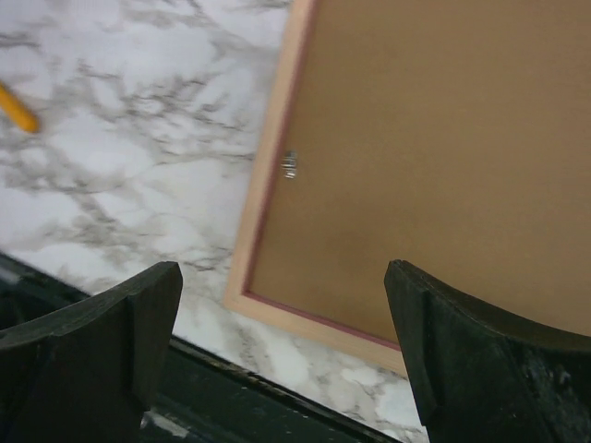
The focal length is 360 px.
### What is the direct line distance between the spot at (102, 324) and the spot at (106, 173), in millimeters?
Looks like 300 millimeters.

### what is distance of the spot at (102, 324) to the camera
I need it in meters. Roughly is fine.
0.09 meters, roughly.

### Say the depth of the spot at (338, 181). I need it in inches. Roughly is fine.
It's 10 inches away.

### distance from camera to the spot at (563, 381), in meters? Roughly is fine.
Looks like 0.05 meters.

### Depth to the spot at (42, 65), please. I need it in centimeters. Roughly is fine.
It's about 37 centimeters away.

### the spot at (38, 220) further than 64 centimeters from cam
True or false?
false

